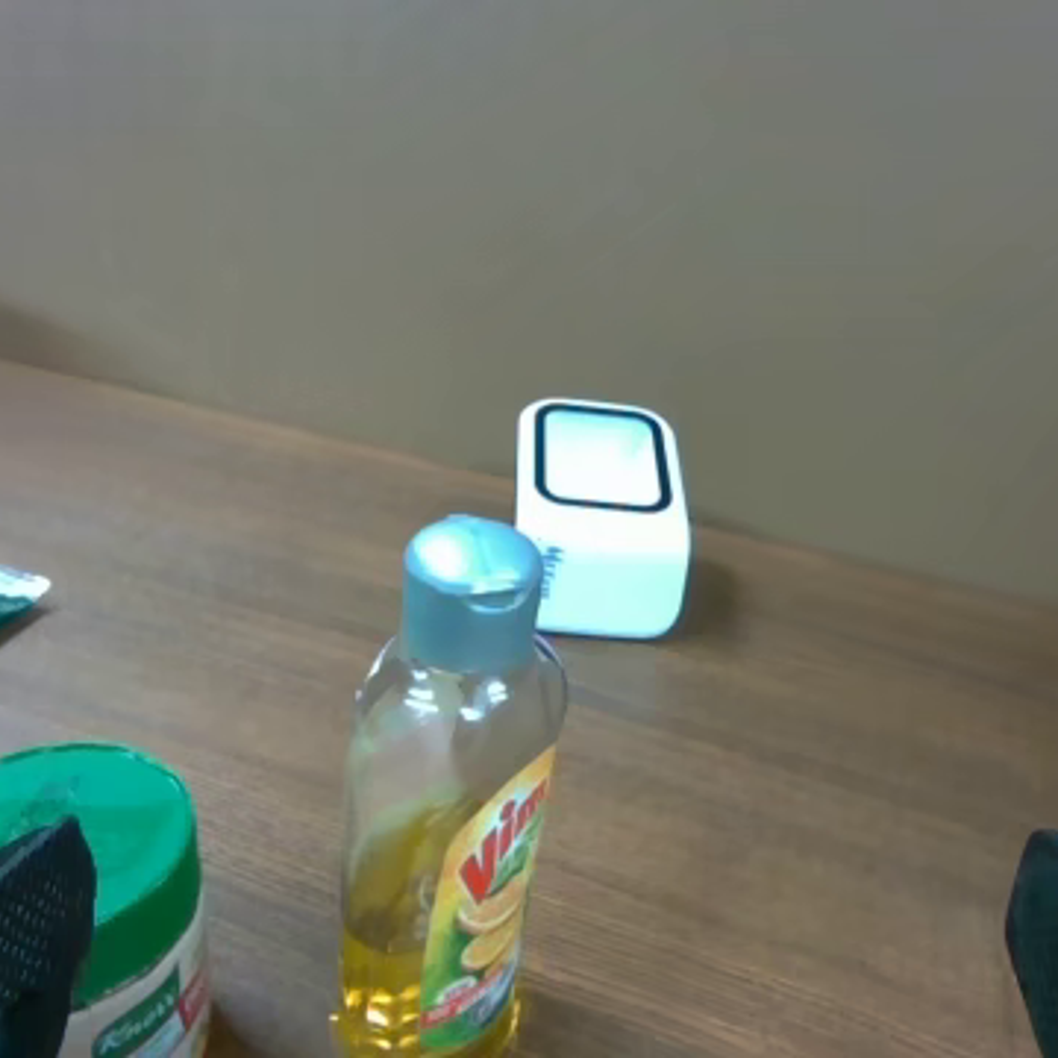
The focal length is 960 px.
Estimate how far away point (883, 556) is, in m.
0.611
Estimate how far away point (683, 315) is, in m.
0.586
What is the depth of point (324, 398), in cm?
68.7
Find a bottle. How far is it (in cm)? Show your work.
Location: (459, 706)
Opposite edges: (347, 777), (545, 807)
Size in the image = √((545 - 347)² + (807 - 777)²) = 200 px
Actual size ≈ 4.7 cm
Depth = focal length · actual size / size in the image = 960 · 4.7 / 200 = 22.6 cm
